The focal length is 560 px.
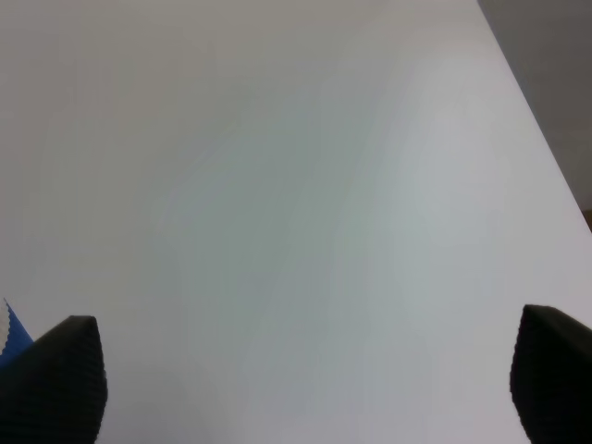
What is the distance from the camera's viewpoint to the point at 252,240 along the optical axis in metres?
0.400

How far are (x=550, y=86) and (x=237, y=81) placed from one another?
585 millimetres

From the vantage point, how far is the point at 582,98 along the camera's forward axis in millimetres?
904

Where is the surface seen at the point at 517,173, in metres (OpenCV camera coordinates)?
(0.175, -0.041, 0.440)

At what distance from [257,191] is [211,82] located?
0.133m

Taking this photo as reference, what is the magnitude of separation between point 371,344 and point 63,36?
41.2 cm

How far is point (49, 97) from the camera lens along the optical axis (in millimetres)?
484

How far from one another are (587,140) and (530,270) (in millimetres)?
740

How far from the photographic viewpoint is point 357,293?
376 millimetres

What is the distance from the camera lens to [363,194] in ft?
1.399

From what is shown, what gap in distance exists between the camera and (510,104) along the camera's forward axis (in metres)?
0.485

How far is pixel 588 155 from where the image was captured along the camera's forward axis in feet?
3.449

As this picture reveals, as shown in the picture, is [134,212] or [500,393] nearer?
[500,393]

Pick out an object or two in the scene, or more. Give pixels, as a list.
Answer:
- blue cup (9, 328)

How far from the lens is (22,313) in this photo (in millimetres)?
364

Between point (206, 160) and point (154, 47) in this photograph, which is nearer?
point (206, 160)

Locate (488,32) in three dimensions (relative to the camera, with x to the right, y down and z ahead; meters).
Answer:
(0.189, -0.187, 0.545)

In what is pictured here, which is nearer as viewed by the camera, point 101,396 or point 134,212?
point 101,396
